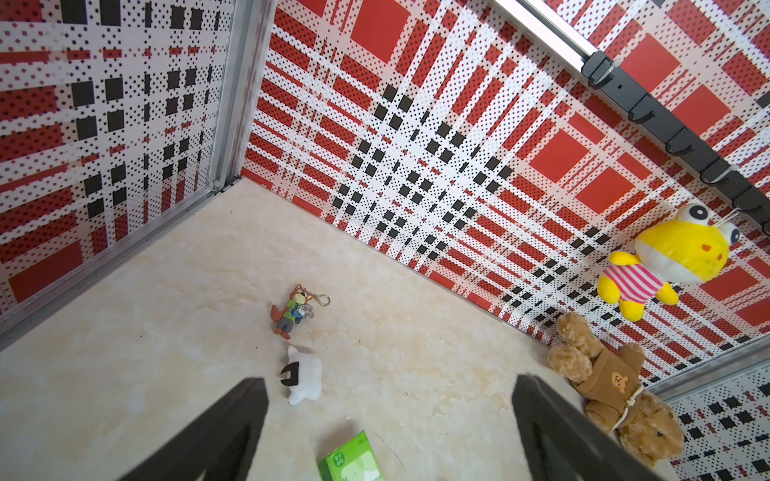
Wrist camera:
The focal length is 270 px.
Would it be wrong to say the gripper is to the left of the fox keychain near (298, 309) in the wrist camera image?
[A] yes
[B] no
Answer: [A]
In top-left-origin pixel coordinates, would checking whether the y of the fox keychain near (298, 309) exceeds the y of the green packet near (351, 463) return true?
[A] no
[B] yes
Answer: [A]
